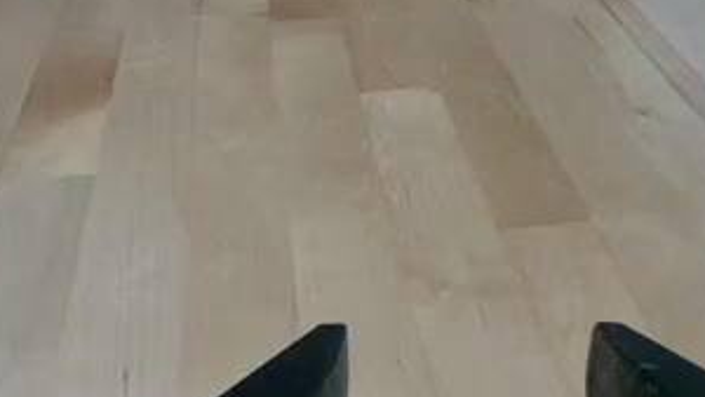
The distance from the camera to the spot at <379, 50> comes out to 482mm.
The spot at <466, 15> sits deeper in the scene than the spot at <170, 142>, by 115mm.
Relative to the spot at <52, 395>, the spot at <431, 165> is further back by 106mm.
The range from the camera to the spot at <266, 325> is 304mm.
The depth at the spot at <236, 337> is 300mm.
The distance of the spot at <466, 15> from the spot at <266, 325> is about 300mm.
